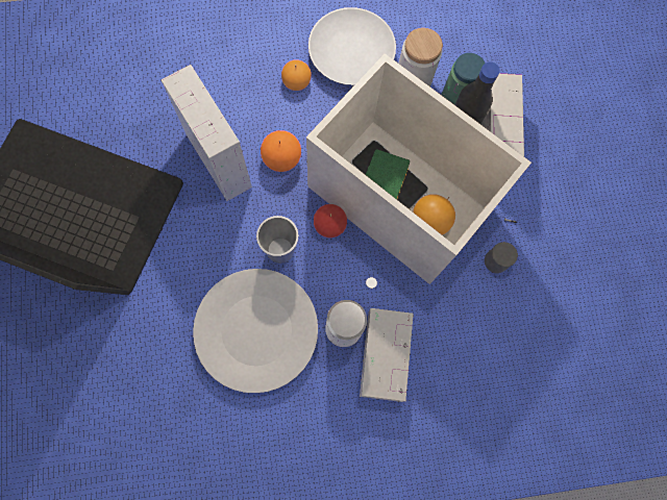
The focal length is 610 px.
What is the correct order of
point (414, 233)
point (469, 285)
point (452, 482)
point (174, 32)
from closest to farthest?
point (414, 233)
point (452, 482)
point (469, 285)
point (174, 32)

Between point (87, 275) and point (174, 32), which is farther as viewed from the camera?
point (174, 32)

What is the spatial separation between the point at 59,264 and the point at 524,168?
32.58 inches

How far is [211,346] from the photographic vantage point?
1081mm

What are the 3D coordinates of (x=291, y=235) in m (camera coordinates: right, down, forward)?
(-0.077, -0.026, 1.105)

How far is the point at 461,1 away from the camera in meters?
1.296

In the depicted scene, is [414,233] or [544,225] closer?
[414,233]

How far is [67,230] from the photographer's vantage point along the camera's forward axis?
112.8 cm

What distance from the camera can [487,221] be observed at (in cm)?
117.0

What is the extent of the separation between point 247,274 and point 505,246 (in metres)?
0.473

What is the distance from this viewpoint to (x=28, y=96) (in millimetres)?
1208

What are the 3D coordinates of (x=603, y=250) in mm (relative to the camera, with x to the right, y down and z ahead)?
(518, 1, 1162)

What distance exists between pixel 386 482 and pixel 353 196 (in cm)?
49.5

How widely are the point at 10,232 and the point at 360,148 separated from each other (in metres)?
0.676

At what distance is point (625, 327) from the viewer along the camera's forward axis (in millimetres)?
1125

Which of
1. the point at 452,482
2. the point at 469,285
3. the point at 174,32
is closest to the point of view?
the point at 452,482

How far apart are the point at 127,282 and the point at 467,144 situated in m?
0.654

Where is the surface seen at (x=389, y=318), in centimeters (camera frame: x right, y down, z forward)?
(9.8, 12.0, 106.6)

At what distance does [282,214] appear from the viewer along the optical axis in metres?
1.161

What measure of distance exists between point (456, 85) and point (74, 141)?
738 millimetres

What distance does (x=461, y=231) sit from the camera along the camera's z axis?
3.805 feet

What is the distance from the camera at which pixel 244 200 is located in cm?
116.6

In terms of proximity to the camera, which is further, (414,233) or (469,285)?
(469,285)
